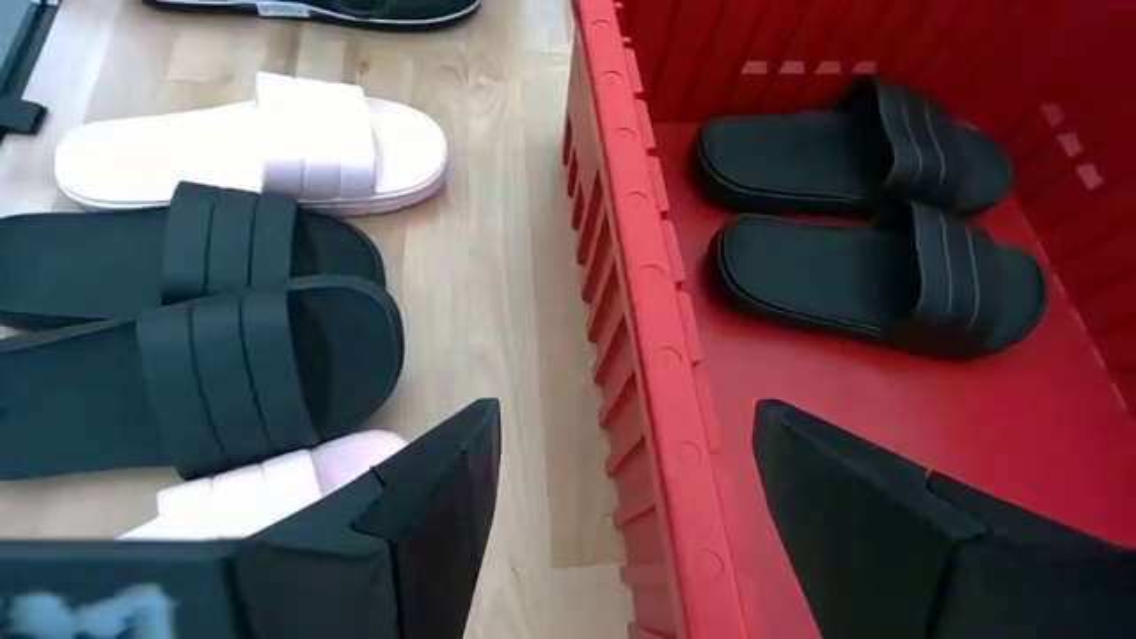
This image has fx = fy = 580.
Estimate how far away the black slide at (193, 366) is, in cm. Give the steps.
Physical size ~ 8.9 cm
Endpoints: (181, 304), (215, 473)
Size in the image = sqrt((215 - 181)**2 + (473 - 304)**2) = 172 px
Distance from the camera = focal length * physical size / size in the image = 580 * 8.9 / 172 = 30.0 cm
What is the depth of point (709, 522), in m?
0.169
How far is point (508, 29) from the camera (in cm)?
52.9
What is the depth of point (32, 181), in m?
0.391
